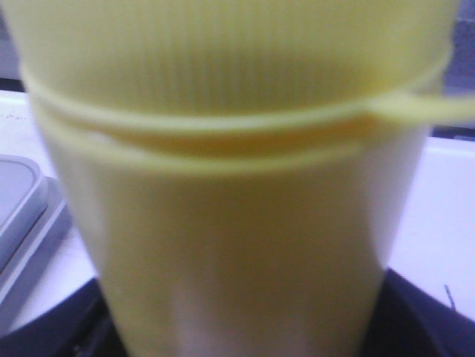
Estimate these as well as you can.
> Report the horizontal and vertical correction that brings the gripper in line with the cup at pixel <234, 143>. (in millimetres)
3 mm left; 46 mm up.
